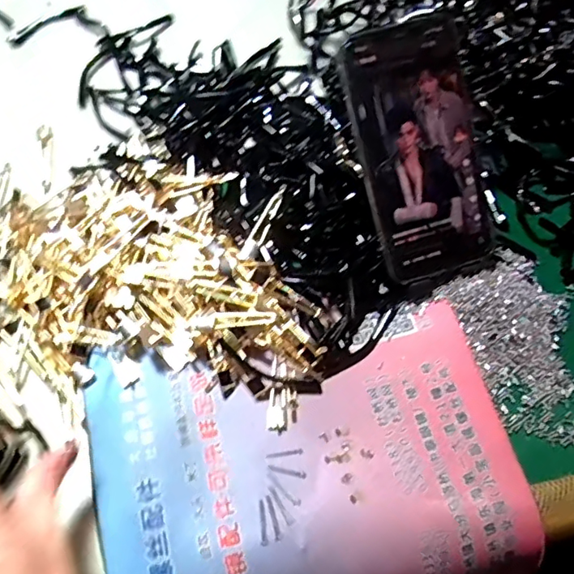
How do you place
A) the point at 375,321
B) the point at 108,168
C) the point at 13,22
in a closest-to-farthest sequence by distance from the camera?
the point at 375,321 → the point at 108,168 → the point at 13,22

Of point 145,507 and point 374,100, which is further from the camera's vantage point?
point 374,100

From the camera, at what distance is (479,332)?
0.364 metres

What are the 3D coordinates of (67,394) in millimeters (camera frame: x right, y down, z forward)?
(-143, 70, 347)

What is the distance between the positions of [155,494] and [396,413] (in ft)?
0.519

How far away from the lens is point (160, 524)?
0.308 metres

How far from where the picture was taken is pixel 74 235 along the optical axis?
0.376 metres

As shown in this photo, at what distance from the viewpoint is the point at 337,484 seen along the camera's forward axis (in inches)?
12.65

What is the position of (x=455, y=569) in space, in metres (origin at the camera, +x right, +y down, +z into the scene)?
(0.101, 0.170, 0.313)

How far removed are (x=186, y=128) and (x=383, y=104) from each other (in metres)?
0.167

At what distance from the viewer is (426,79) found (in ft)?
1.175

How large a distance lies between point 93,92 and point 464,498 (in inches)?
16.51

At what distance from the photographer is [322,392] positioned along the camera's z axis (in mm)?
349

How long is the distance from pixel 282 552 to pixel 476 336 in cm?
18.7

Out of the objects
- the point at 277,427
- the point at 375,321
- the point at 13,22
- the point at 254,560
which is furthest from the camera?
the point at 13,22

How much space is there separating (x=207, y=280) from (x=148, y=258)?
4.1 centimetres

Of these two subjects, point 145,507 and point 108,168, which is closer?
point 145,507

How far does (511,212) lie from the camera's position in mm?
413

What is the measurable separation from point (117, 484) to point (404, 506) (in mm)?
174

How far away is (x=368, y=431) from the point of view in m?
0.340

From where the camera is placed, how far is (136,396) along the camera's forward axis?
34.7 cm

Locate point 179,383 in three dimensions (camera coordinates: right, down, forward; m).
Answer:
(-0.071, 0.064, 0.351)
